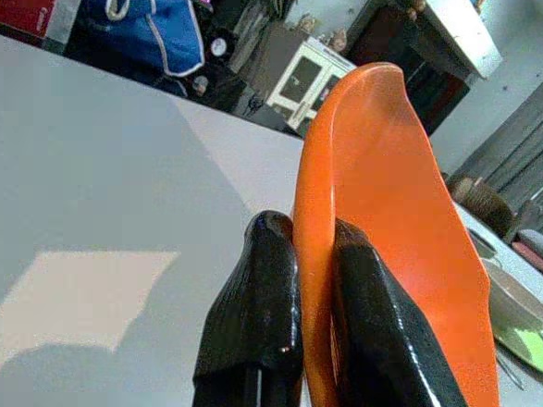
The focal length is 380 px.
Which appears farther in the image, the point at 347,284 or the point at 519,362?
the point at 519,362

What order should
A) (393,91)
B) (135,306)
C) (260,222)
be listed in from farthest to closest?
(135,306)
(393,91)
(260,222)

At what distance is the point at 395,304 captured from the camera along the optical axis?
0.064 m

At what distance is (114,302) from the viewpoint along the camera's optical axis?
0.249 meters

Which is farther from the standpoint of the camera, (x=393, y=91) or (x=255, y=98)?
(x=255, y=98)

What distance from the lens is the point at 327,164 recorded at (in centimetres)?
8.7

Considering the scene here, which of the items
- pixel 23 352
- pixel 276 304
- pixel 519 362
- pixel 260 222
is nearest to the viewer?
pixel 276 304

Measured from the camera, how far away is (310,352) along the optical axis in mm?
68

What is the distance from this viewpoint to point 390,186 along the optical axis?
0.599 feet

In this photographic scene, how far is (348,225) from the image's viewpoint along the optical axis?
0.086m

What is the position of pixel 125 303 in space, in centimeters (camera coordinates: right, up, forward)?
(-9.7, -6.7, 25.2)

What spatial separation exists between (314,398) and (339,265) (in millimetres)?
23

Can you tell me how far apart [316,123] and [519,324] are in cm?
67.6

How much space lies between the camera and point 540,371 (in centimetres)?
56.5

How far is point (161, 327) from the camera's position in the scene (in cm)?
25.2

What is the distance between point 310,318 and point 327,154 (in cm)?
3.8

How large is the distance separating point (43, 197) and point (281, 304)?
0.951ft

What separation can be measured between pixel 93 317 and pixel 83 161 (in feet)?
0.589

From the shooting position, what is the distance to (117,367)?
214mm

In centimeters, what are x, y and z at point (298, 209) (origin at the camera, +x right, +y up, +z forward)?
(0.6, -0.1, 8.0)

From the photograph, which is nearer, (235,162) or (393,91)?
(393,91)

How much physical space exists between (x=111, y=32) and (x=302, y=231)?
2.283 feet

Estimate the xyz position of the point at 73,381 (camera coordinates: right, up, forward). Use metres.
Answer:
(-0.102, -0.092, 0.196)
